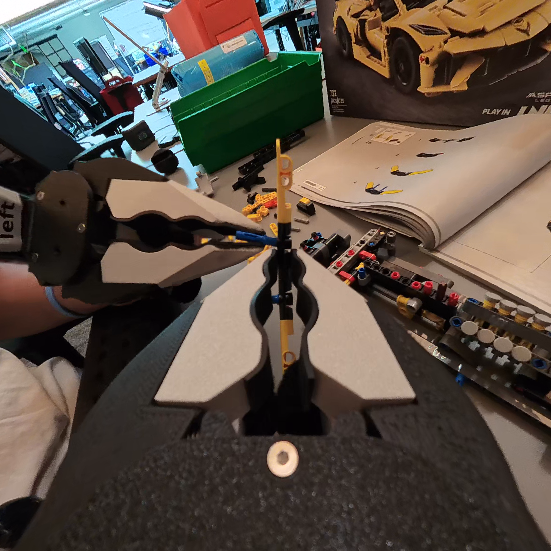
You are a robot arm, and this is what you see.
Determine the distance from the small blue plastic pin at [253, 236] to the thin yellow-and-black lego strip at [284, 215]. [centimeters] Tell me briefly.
Somewhere around 2.0 centimetres.
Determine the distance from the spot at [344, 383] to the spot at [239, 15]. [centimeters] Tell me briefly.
Somewhere around 154.8 centimetres.
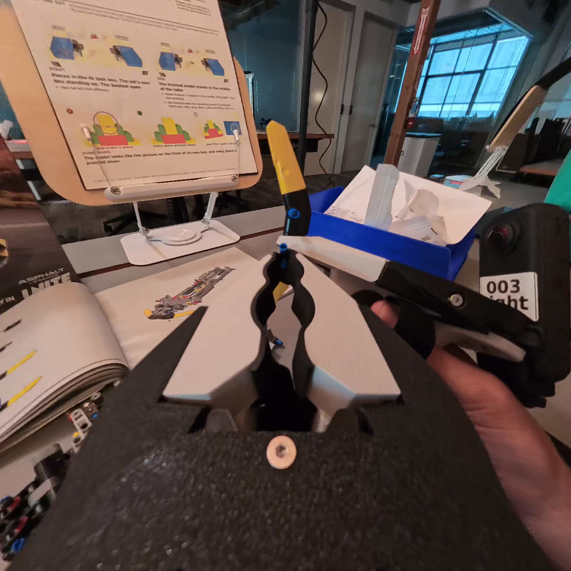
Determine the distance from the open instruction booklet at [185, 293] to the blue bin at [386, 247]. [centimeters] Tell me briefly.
Somewhere around 30.8 centimetres.
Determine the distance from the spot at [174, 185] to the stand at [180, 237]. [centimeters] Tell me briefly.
Somewhere around 15.7 centimetres.
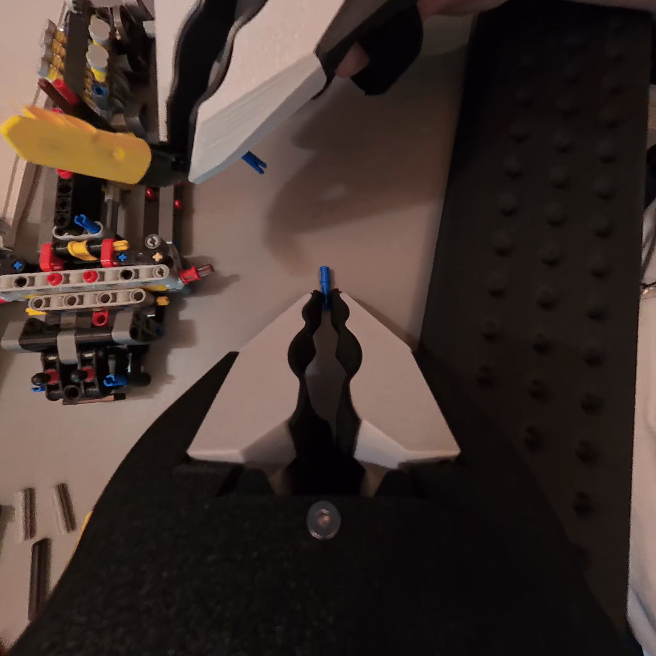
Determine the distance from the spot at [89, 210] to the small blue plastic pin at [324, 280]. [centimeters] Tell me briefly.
Somewhere around 12.0 centimetres.
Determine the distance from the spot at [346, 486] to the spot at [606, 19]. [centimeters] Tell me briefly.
Somewhere around 29.7 centimetres.
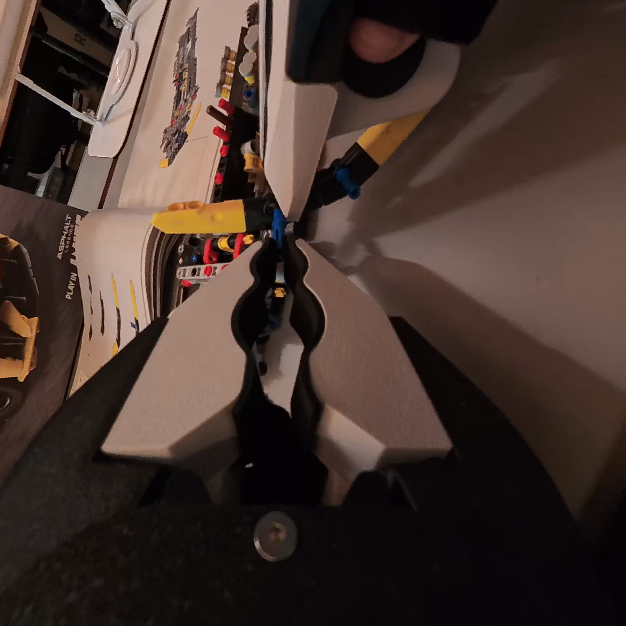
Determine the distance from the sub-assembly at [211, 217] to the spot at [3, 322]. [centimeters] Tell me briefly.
Somewhere around 33.3 centimetres.
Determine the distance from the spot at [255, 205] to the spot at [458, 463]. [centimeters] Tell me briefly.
Somewhere around 11.6 centimetres.
